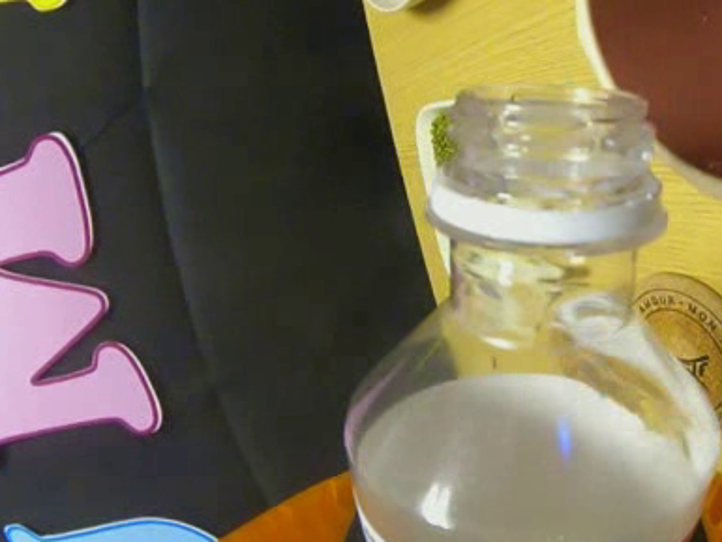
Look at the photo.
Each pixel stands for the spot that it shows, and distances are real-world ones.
[INFO] spatial distance the point at (25, 197) to the point at (325, 445): 0.44 metres.
[INFO] depth of the point at (25, 197): 0.59 metres.
[INFO] distance camera to the point at (90, 357): 0.61 metres.
[INFO] camera-to-point at (19, 364) distance: 0.59 metres.
[INFO] the point at (240, 310) ↔ the point at (19, 364) distance: 0.27 metres.
[INFO] the point at (325, 445) distance from lens: 0.65 metres.
[INFO] the point at (240, 310) camera distance: 0.63 metres.
